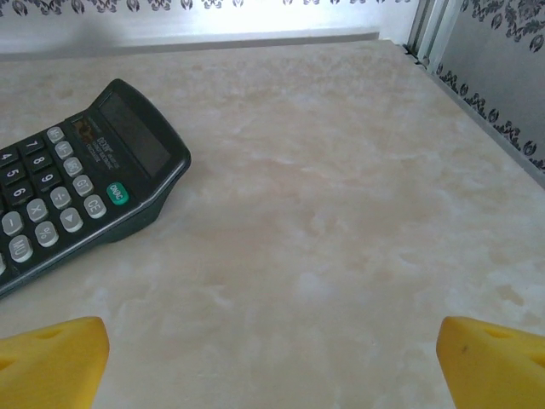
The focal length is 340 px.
Determine whether point column 479, row 143 or point column 83, row 279 is closer to the camera. Reply in plain English. I'd say point column 83, row 279.
Which object lies further away from the lens, point column 400, row 60 or point column 174, row 365? Reply in plain English. Looks like point column 400, row 60.
Tell me how far into the scene point column 457, row 106 sits, measured from the camera. Reply in plain English. 12.8 inches, roughly.
Work out how far point column 83, row 279 is from point column 400, row 60. Reply in plain English. Somewhere around 15.6 inches.
Is point column 24, row 279 in excess of 3 inches from the lens? (Y/N) Y
From point column 174, row 365, how far is point column 398, row 112? Reply in plain English. 11.2 inches or so.
Guess how far point column 398, row 112 is from the lens. Reply in plain English. Looks like 12.5 inches.
